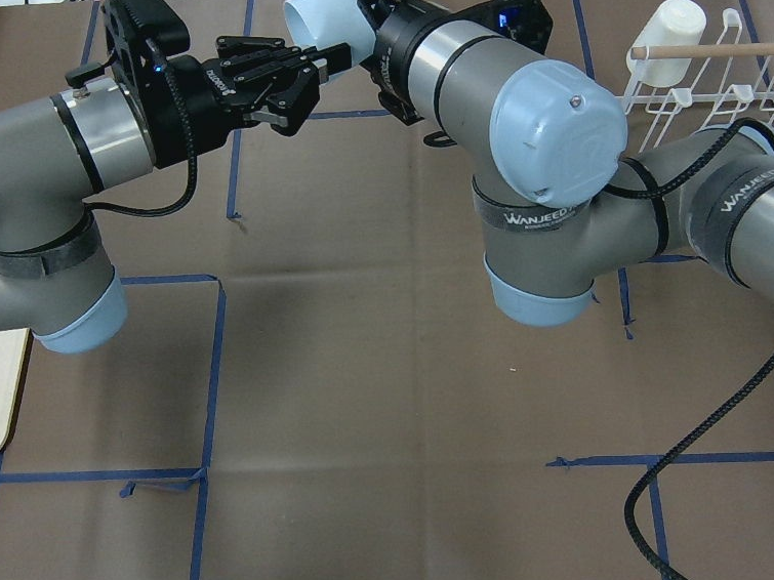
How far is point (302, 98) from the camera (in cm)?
55.6
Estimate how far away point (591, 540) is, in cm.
74.4
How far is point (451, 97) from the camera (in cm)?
45.4
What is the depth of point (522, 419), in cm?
80.0
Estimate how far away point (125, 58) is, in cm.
49.1
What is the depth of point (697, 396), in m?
0.807
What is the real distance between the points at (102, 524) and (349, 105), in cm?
60.6
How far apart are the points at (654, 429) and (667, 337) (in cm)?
11.2
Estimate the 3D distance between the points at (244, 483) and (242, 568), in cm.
8.7
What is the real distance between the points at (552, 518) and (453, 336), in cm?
22.6
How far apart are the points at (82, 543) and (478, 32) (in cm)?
66.7
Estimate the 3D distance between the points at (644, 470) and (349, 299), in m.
0.387
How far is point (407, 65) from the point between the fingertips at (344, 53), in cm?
11.9
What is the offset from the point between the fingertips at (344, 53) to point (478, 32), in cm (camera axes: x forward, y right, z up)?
-13.9, 9.9, -3.0
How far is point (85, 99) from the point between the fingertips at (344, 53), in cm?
21.5
